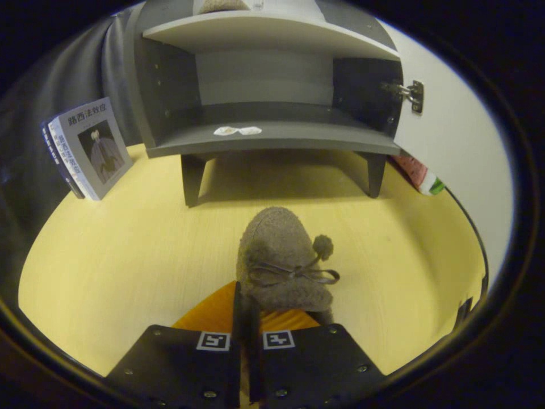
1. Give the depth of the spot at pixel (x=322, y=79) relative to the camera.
~36.8 cm
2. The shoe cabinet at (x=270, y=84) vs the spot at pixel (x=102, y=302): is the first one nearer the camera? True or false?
false
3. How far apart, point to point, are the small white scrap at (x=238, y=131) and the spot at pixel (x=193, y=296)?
~22.0 cm
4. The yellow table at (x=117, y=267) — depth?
~17.2 cm
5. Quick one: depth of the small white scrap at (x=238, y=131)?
~19.9 cm
